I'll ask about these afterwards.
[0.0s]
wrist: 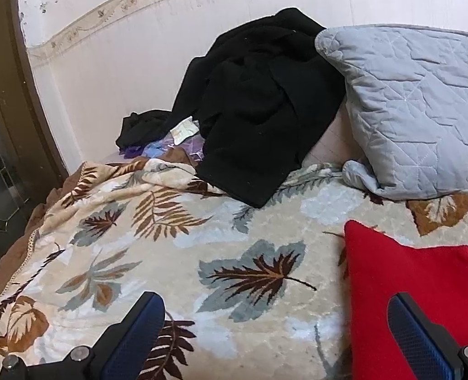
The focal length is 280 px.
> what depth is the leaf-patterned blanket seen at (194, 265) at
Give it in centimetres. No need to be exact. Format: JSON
{"answer_cm": 39}
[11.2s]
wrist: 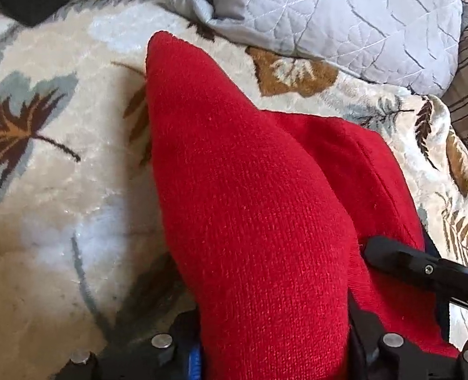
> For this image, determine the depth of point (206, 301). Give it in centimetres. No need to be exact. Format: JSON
{"answer_cm": 8}
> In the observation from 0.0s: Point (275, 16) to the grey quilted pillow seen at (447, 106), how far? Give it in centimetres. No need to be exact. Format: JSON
{"answer_cm": 48}
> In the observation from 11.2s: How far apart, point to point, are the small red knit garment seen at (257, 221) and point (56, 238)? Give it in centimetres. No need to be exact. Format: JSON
{"answer_cm": 12}
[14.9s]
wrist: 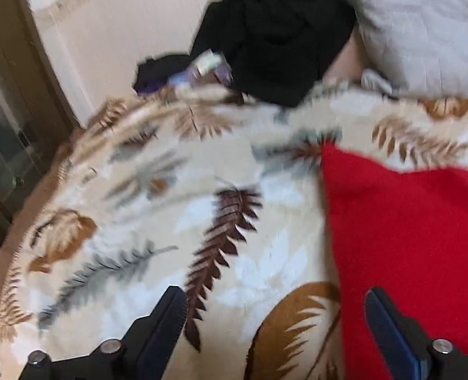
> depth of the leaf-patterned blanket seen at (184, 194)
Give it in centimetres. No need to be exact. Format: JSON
{"answer_cm": 39}
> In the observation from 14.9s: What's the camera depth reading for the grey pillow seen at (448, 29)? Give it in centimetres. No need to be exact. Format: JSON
{"answer_cm": 38}
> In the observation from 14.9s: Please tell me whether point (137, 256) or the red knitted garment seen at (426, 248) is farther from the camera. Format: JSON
{"answer": "point (137, 256)"}
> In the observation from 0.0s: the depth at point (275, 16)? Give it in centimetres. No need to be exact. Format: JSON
{"answer_cm": 62}
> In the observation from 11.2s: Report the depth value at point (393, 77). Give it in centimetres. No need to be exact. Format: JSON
{"answer_cm": 38}
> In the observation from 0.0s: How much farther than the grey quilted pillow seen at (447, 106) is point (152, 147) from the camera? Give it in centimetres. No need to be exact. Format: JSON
{"answer_cm": 37}
